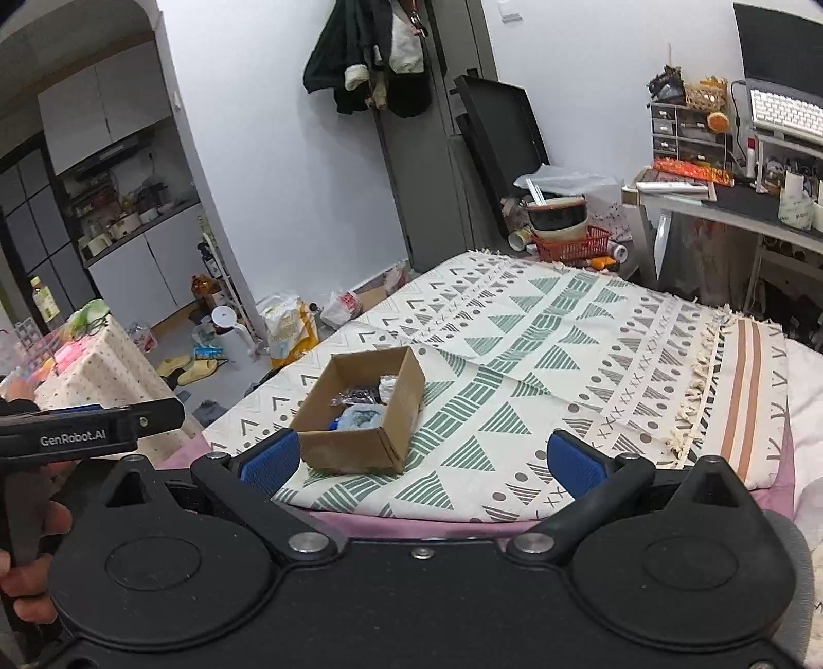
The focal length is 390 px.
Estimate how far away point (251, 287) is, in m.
1.635
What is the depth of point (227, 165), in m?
1.375
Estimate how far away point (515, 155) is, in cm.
111.5
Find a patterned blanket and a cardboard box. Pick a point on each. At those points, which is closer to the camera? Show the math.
Patterned blanket: at (521, 349), depth: about 72.4 cm
Cardboard box: at (381, 449), depth: about 50.5 cm
Compare the depths: 50.5 < 72.4
Answer: cardboard box
